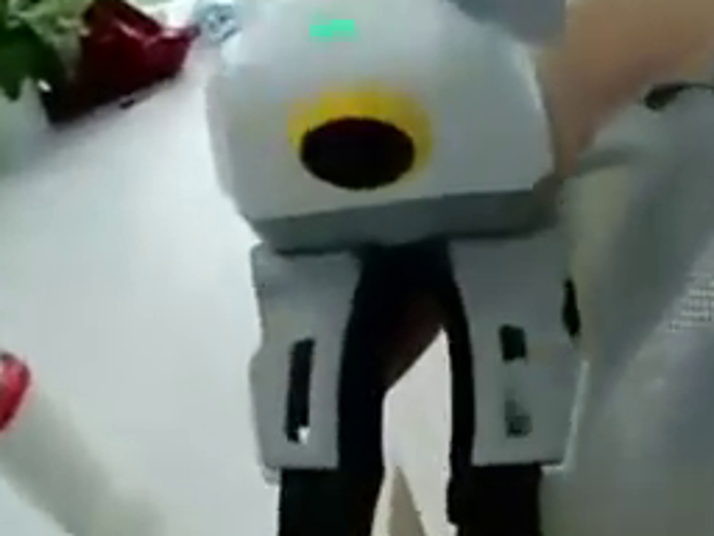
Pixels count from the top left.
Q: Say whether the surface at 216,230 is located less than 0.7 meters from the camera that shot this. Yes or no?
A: Yes.
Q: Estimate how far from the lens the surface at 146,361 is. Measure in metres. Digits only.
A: 0.407
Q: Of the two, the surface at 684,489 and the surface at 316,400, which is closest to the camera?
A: surface at 316,400
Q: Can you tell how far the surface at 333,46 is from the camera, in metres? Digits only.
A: 0.108
